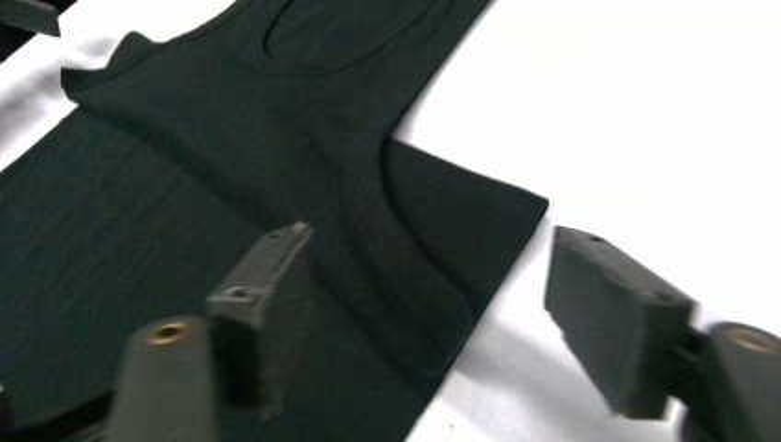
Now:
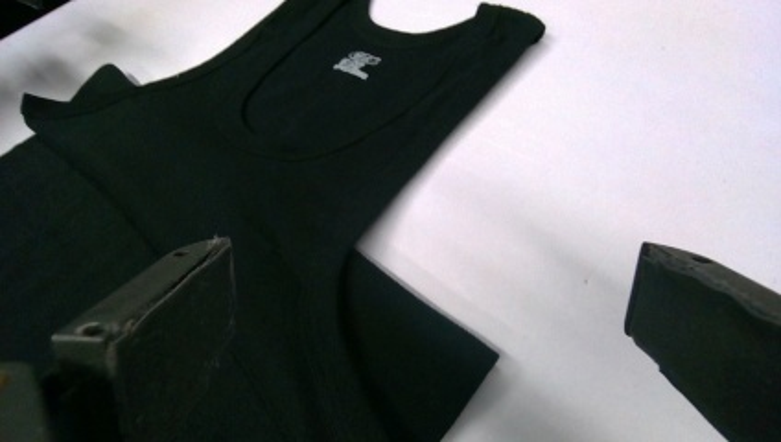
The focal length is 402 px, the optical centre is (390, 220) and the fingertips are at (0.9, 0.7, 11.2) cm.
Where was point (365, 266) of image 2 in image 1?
[403, 147]
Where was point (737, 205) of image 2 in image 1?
out of view
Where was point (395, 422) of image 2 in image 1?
[450, 273]
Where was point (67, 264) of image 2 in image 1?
[123, 205]
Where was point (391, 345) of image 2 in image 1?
[437, 208]
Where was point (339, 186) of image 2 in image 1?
[368, 87]
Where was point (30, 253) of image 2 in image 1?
[90, 203]
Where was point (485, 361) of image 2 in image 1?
[535, 208]
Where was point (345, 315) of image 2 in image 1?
[389, 190]
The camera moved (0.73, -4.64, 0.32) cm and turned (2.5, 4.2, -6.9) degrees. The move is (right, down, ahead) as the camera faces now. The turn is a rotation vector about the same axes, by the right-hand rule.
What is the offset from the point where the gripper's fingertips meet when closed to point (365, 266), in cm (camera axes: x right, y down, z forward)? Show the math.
Match in image 1: (403, 147)
Lens distortion: small
Corrected for the turn = (403, 147) rotated by (-2.5, -4.2, 6.9) degrees = (381, 165)
Parallax in y = 165 - 266 = -101 px
Pixels from centre = 165 - 220 = -55 px
Depth = (focal length * move down - pixels from centre * move ahead) / parallax = (402 * (-4.64) - (-55) * 0.32) / (-101) = (-1865.28 - (-17.6)) / (-101) = -1847.68 / (-101) = 18.3 cm
Right of the camera = (x - centre x) * depth / focal length = (365 - 390) * 18.3 / 402 = -1.1 cm
Down from the camera = (y - centre y) * depth / focal length = (266 - 220) * 18.3 / 402 = 2.1 cm
From the fingertips = (right, down, depth) - fingertips = (-1.1, 2.1, 18.3) - (0.9, 0.7, 11.2) = (-2.0, 1.4, 7.1) cm
Would the fingertips close on that exact spot? no
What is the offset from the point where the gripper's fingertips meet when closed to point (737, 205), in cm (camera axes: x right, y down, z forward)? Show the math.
Match in image 1: out of view, so can't triangulate
Depth ~ 17.0 cm
Right of the camera ~ 14.9 cm
Down from the camera ~ -0.7 cm
From the fingertips = (right, down, depth) - fingertips = (14.9, -0.7, 17.0) - (0.9, 0.7, 11.2) = (14.0, -1.4, 5.8) cm
Would the fingertips close on that exact spot? no
